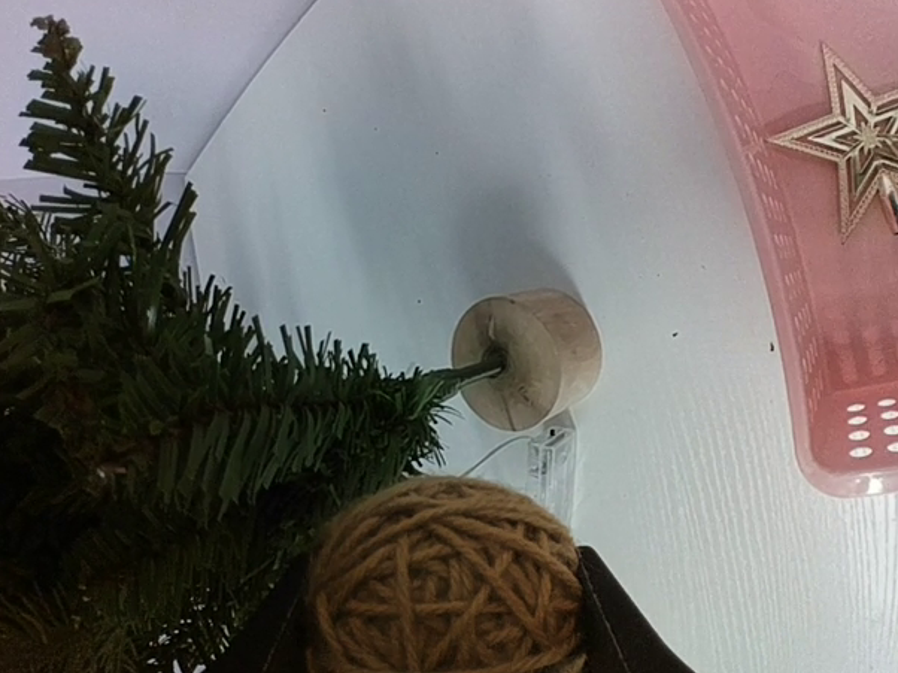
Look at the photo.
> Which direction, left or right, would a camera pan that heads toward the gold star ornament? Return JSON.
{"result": "right"}
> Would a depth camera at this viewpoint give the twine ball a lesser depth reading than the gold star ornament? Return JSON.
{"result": "yes"}
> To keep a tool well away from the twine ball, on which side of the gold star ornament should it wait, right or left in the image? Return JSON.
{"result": "right"}
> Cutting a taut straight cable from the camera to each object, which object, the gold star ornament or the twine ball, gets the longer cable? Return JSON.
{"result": "the gold star ornament"}
